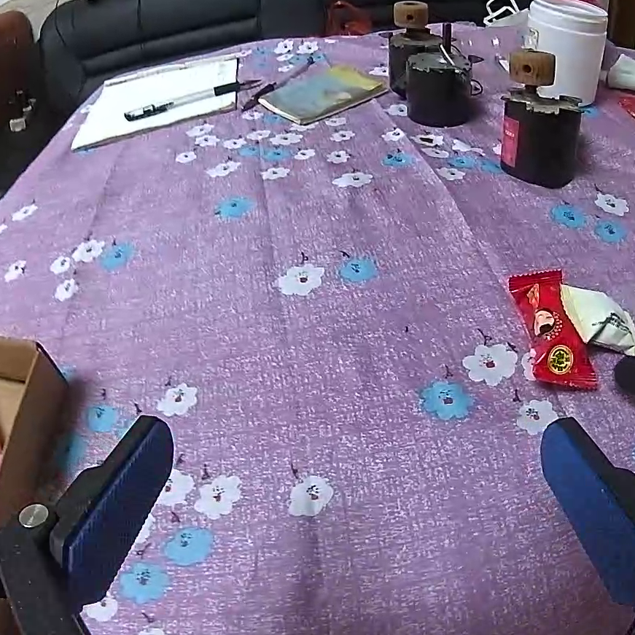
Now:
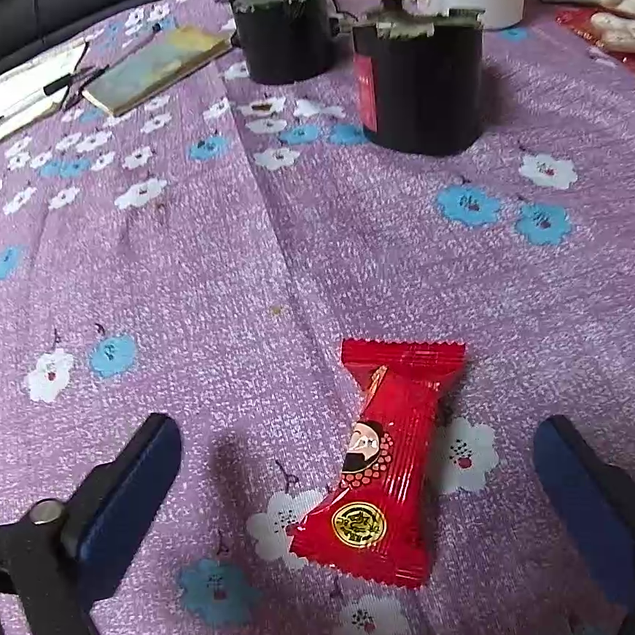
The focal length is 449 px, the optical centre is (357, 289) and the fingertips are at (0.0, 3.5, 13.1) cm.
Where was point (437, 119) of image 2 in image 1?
[550, 165]
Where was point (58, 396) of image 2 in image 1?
[312, 292]
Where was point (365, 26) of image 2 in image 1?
[517, 101]
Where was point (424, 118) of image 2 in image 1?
[542, 164]
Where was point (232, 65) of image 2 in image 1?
[392, 105]
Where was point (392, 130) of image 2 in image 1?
[523, 168]
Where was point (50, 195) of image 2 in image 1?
[259, 170]
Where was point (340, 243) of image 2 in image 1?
[500, 226]
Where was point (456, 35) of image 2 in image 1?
[567, 115]
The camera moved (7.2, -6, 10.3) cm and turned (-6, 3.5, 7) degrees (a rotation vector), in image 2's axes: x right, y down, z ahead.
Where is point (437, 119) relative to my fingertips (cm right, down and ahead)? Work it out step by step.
Match in image 1: (550, 165)
Lens distortion: too large to triangulate
Depth by eye ≈ 17.8 cm
Right of the camera ≈ 3.4 cm
Down from the camera ≈ -7.2 cm
From the fingertips = (right, down, depth) − fingertips = (3.4, -7.2, 17.8) − (0.0, 3.5, 13.1) = (3.4, -10.7, 4.7) cm
Between the fingers? no
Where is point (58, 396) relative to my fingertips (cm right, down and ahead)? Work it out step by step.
Match in image 1: (312, 292)
Lens distortion: too large to triangulate
Depth by eye ≈ 13.7 cm
Right of the camera ≈ -11.1 cm
Down from the camera ≈ 4.0 cm
From the fingertips = (right, down, depth) − fingertips = (-11.1, 4.0, 13.7) − (0.0, 3.5, 13.1) = (-11.1, 0.5, 0.6) cm
Between the fingers? no
